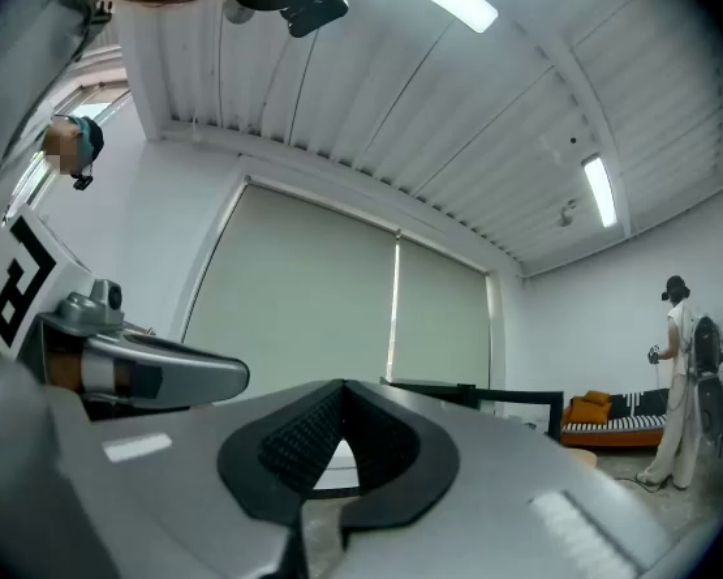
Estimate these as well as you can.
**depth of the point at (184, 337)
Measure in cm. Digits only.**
108.9

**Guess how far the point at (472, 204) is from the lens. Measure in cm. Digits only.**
200.0

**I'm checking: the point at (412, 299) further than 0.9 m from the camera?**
yes

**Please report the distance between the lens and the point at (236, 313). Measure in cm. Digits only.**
130.5

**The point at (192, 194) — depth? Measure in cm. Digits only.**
114.0

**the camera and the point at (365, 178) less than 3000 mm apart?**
yes

